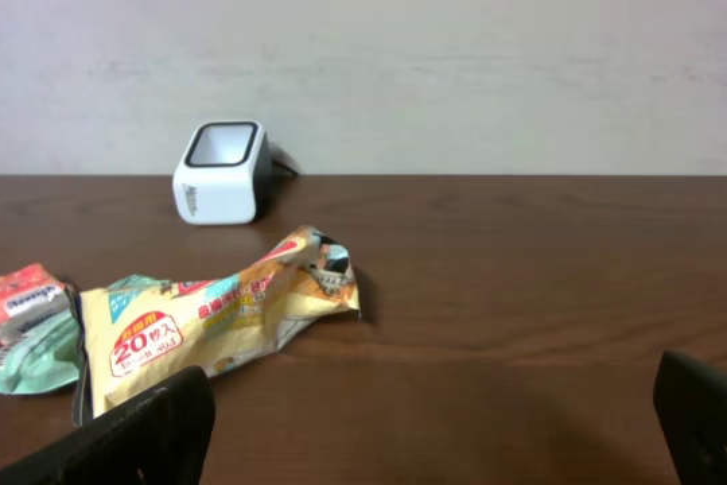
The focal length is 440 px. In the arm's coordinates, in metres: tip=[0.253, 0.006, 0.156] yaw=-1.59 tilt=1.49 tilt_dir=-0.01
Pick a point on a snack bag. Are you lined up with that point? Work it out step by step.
Snack bag: pixel (164, 325)
Going straight down, the gripper lands: below the picture
Error right in the picture ~ -0.154 m
Error up in the picture ~ 0.130 m
Picture right, in the arm's axes = (cos(yaw), sin(yaw)) = (cos(-1.59), sin(-1.59)) = (-0.019, -1.000)
Picture up, in the arm's axes = (-sin(yaw), cos(yaw)) = (1.000, -0.019)
Move = error right * picture right + error up * picture up = -0.154 * (-0.019, -1.000) + 0.130 * (1.000, -0.019) = (0.133, 0.152) m
Target = tip + move = (0.253, 0.006) + (0.133, 0.152) = (0.386, 0.158) m
Distance to move = sqrt(0.133**2 + 0.152**2) = 0.202 m
Lined up (within 0.02 m)? 0.202 >= 0.02, so no
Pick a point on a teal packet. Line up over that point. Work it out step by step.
Teal packet: pixel (39, 359)
Going straight down, the gripper lands: below the picture
Error right in the picture ~ -0.261 m
Error up in the picture ~ 0.146 m
Picture right, in the arm's axes = (cos(yaw), sin(yaw)) = (cos(-1.59), sin(-1.59)) = (-0.019, -1.000)
Picture up, in the arm's axes = (-sin(yaw), cos(yaw)) = (1.000, -0.019)
Move = error right * picture right + error up * picture up = -0.261 * (-0.019, -1.000) + 0.146 * (1.000, -0.019) = (0.151, 0.258) m
Target = tip + move = (0.253, 0.006) + (0.151, 0.258) = (0.404, 0.264) m
Distance to move = sqrt(0.151**2 + 0.258**2) = 0.299 m
Already lined up (within 0.02 m)? 0.299 >= 0.02, so no
